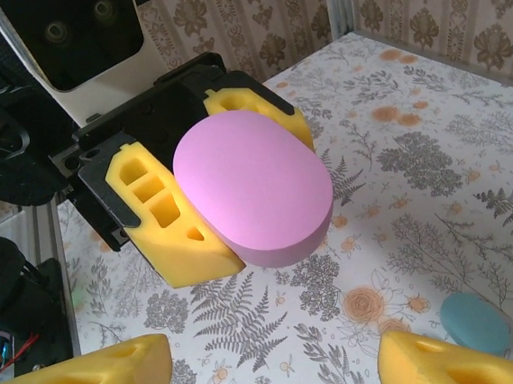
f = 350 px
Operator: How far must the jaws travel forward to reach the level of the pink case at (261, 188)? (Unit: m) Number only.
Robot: 0.030
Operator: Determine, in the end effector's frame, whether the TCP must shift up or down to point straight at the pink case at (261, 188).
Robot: up
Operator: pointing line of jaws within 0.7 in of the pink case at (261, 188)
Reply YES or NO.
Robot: NO
